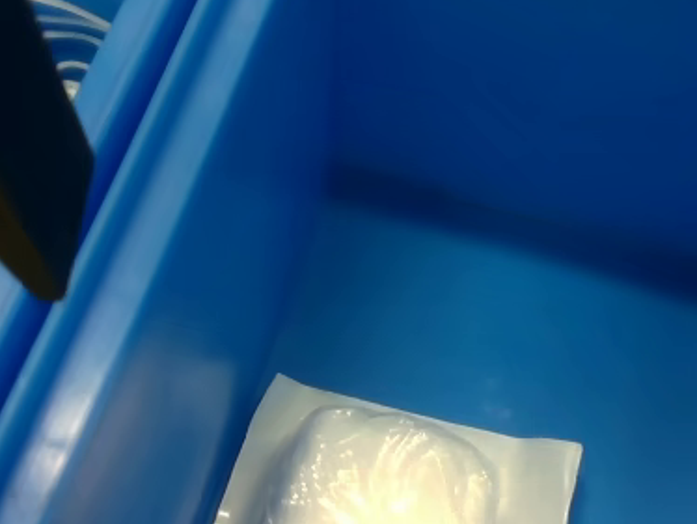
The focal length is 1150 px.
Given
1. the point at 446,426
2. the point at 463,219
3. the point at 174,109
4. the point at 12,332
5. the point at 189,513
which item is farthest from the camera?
the point at 463,219

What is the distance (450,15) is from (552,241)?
0.275 ft

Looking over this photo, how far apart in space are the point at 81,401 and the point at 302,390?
0.384 feet

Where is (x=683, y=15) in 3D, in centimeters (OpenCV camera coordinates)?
(7.3, -5.4, 24.9)

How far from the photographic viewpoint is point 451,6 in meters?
0.27

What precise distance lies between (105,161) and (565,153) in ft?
0.47

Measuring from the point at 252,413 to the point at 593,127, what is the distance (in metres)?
0.11

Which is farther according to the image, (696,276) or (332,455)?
(696,276)

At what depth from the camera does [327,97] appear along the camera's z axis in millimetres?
299

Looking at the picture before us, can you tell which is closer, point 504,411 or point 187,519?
point 187,519

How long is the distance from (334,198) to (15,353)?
0.16m

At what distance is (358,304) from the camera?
0.32 metres

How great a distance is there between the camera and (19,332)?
0.18m

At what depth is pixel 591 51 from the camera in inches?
10.50

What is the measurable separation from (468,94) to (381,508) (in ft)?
0.35

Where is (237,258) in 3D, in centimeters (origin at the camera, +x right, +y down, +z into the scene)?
(-2.3, -0.1, 24.5)

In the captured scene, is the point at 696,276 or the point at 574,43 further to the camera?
the point at 696,276

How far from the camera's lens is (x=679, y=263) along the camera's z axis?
322mm

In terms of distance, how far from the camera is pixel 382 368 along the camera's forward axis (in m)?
0.31

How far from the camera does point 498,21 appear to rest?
10.55 inches

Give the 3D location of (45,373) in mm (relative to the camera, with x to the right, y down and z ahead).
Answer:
(-46, 17, 180)

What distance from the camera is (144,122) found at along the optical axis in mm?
200

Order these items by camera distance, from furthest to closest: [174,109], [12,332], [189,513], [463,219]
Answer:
[463,219], [189,513], [174,109], [12,332]
